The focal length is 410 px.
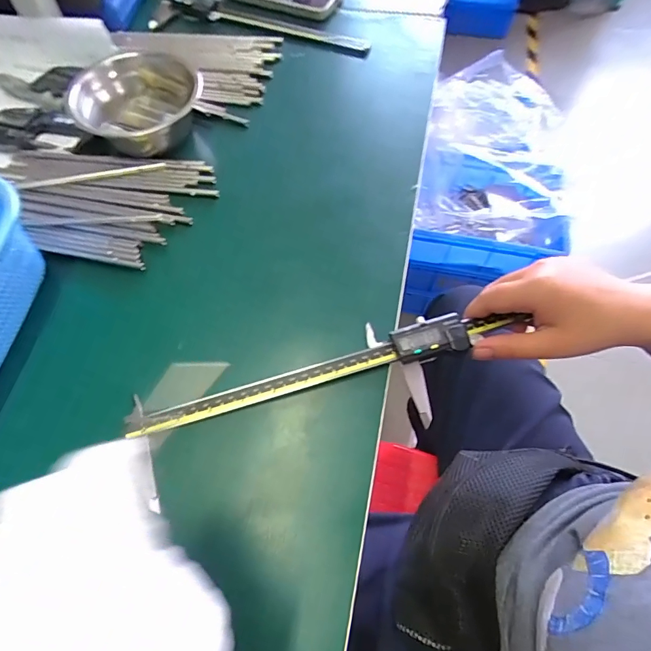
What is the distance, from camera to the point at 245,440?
29.6 cm

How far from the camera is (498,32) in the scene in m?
1.768

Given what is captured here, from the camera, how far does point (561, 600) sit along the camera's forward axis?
214mm

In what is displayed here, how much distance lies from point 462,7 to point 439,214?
1093 millimetres

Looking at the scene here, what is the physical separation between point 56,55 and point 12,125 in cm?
11.4

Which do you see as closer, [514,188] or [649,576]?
[649,576]

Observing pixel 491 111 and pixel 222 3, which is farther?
pixel 491 111

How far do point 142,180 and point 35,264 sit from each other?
0.130 m

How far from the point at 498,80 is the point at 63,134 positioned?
55.54 inches

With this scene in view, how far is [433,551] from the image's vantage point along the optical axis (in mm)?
333

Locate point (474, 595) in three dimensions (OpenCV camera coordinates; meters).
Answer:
(0.123, 0.227, 0.312)

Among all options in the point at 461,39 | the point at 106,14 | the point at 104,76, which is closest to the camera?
the point at 104,76

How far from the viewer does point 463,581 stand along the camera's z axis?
31.9 cm

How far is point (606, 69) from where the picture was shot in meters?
1.939

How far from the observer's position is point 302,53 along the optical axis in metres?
0.536

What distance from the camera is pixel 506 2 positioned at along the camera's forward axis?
167.8 cm

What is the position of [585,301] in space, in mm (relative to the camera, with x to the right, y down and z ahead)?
(180, -11, 298)

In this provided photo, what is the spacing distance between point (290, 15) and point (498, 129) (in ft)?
3.445

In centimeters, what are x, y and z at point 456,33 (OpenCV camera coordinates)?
(46.4, -101.6, 169.2)

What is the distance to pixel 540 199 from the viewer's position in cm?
97.3

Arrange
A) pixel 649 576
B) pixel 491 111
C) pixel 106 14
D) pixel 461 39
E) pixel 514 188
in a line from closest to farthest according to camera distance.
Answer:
1. pixel 649 576
2. pixel 106 14
3. pixel 514 188
4. pixel 491 111
5. pixel 461 39

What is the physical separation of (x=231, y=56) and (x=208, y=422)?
436 millimetres

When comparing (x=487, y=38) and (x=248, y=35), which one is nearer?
(x=248, y=35)
